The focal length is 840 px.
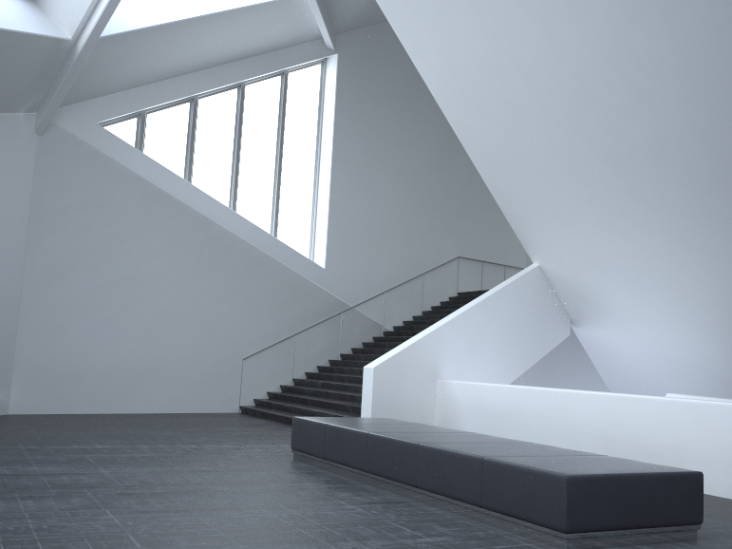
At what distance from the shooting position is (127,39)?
16973mm

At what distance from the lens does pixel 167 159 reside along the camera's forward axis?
19933 millimetres

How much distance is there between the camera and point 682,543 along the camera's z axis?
682 cm

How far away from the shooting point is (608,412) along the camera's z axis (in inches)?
449

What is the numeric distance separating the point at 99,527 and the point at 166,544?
31.4 inches

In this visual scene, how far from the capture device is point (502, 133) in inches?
593

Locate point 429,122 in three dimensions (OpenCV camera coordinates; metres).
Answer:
(1.91, -4.56, 25.05)

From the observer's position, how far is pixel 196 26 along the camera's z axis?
18.1 m

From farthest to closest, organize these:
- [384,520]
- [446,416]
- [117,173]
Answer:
[117,173]
[446,416]
[384,520]

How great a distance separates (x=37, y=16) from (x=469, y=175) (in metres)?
14.3

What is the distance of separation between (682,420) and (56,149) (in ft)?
43.8

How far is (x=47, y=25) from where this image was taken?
15348 mm

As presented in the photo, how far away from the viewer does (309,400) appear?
721 inches

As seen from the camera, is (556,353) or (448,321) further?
(556,353)

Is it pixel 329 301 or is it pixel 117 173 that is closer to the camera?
pixel 117 173

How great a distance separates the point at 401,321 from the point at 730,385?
395 inches

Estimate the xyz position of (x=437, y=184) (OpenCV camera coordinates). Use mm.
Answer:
(2141, -2694, 25157)

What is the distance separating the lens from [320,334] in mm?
21960

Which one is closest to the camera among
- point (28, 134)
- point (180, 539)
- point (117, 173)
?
point (180, 539)

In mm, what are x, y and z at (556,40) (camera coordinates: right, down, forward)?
(2656, -3259, 11539)

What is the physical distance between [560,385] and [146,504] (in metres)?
19.8

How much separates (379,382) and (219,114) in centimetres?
956

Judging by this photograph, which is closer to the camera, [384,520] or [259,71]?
[384,520]
